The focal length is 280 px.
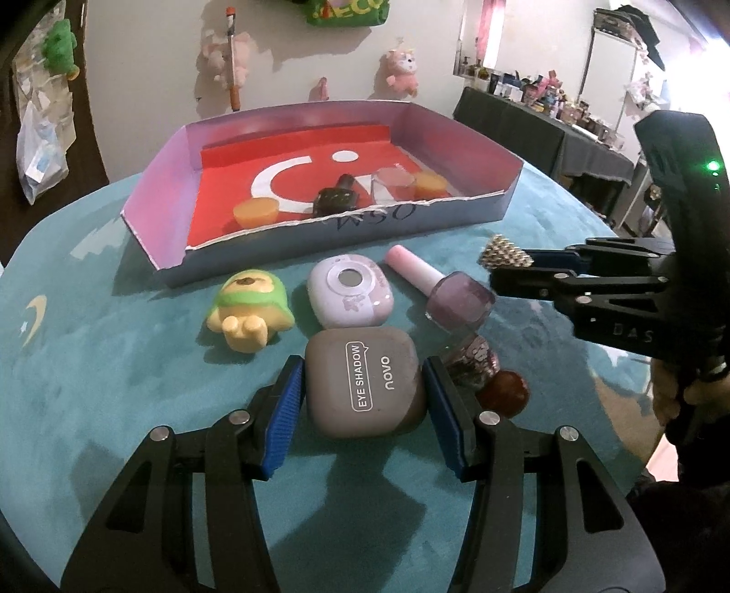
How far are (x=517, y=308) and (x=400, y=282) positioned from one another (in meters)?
0.088

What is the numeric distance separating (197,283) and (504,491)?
201 millimetres

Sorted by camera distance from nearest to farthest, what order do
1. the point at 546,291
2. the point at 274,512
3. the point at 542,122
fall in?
the point at 274,512
the point at 546,291
the point at 542,122

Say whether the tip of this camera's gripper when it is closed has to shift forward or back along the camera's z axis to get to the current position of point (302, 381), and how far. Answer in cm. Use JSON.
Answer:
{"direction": "back", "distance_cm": 2.1}

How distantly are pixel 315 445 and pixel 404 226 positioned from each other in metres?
0.161

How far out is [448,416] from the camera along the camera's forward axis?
7.7cm

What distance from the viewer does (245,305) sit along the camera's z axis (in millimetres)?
128

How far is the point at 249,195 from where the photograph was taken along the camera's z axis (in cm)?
25.3

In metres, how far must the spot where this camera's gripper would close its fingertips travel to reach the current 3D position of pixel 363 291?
0.040

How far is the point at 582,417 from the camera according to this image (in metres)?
0.123

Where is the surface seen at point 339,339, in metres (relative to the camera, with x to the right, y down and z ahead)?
(-0.009, 0.020, 0.115)

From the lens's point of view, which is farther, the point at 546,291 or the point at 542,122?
the point at 542,122

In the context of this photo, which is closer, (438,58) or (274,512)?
(274,512)

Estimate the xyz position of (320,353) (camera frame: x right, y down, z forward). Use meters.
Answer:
(-0.017, 0.025, 0.111)

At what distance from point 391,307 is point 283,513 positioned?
121mm

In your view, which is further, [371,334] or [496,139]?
[496,139]

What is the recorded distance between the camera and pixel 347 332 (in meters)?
0.118

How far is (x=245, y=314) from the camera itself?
12.7 cm

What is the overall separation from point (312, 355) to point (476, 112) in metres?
1.523

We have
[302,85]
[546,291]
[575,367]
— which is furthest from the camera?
[302,85]

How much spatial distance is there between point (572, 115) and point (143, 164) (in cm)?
229.1

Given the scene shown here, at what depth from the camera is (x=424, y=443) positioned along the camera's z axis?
0.119 m

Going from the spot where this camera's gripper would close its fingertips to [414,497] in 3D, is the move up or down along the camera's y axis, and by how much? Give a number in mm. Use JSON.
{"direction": "down", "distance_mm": 59}

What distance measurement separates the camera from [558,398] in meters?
0.134

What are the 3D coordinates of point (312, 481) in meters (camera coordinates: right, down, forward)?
(-0.022, 0.085, 0.104)

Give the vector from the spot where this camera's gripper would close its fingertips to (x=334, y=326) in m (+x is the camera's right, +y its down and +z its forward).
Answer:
(-0.014, -0.016, 0.015)

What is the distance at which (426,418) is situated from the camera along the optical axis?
5.03 inches
